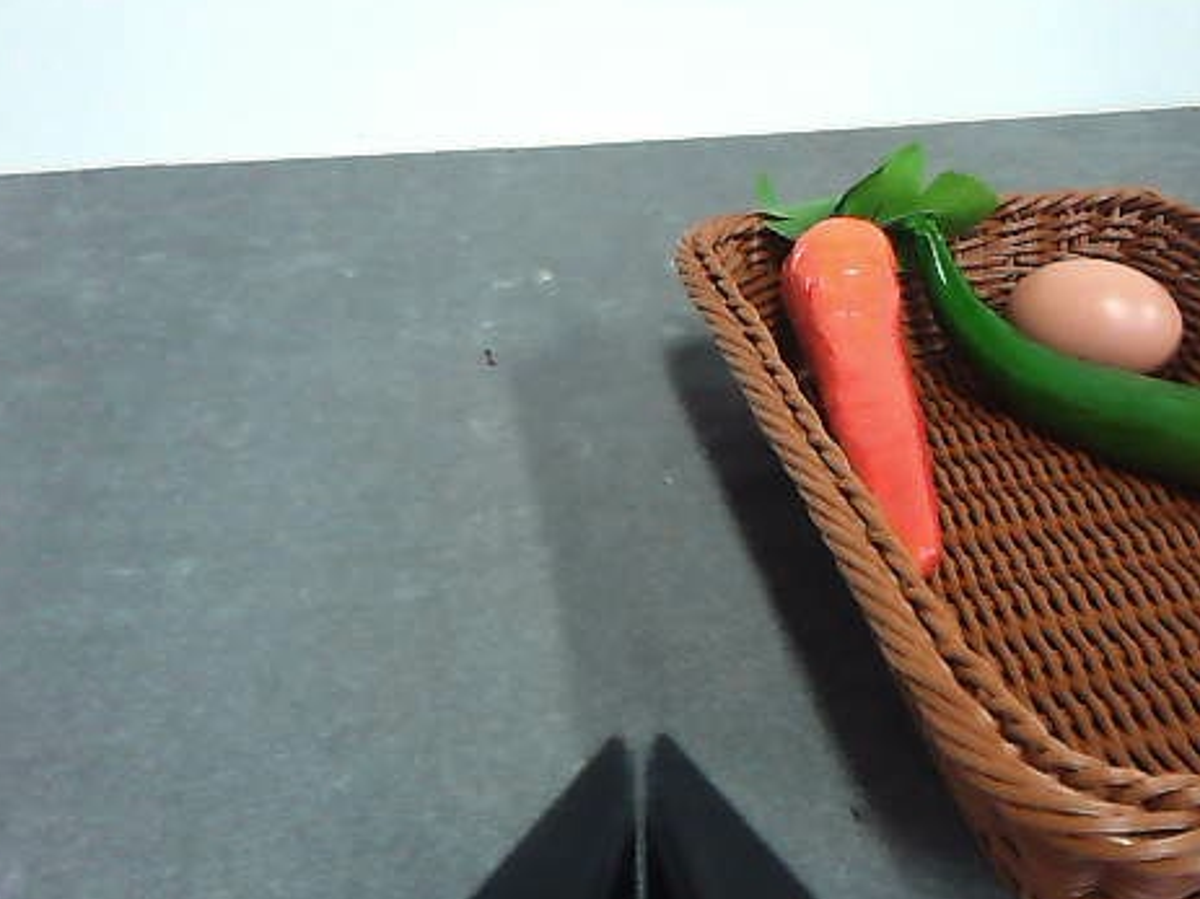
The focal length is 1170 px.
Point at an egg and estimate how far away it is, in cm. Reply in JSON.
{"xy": [1095, 314], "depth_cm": 40.4}
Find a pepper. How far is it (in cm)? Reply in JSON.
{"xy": [1128, 410], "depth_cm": 36.4}
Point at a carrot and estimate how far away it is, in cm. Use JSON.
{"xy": [866, 371], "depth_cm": 35.9}
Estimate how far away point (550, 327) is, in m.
0.502
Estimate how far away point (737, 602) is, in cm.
34.3
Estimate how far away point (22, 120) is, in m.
0.661
